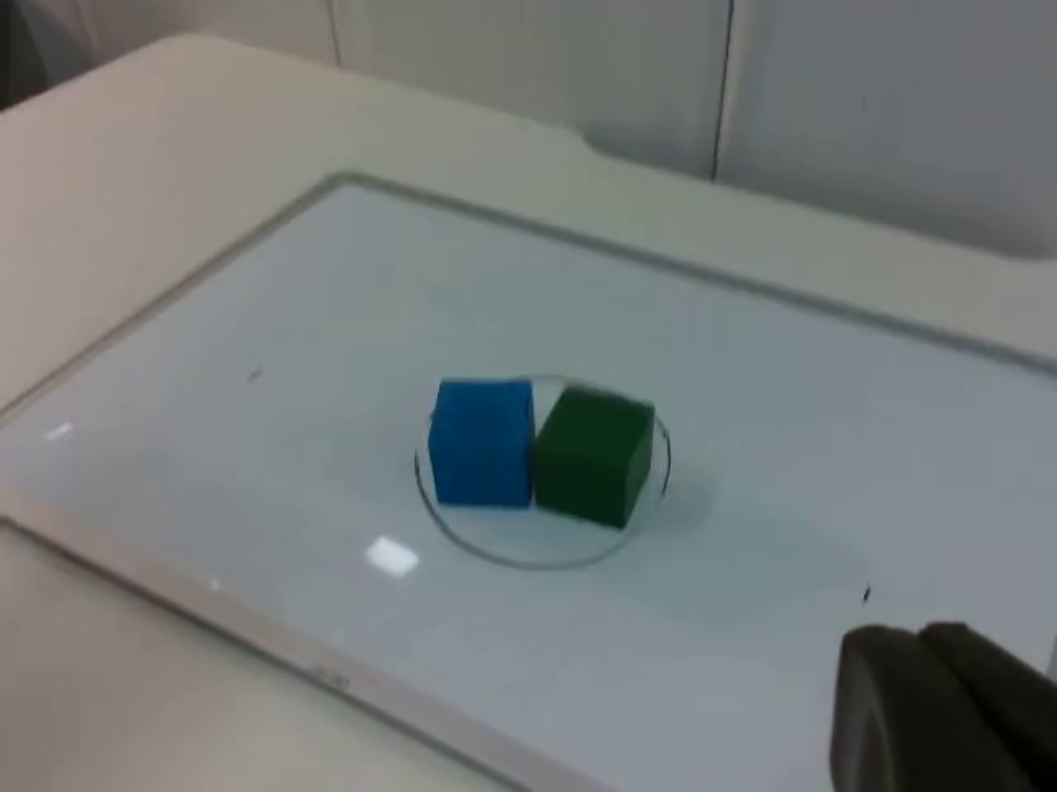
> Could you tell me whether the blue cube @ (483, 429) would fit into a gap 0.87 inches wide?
Nope.
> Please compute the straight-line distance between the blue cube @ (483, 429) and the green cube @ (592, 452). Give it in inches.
2.2
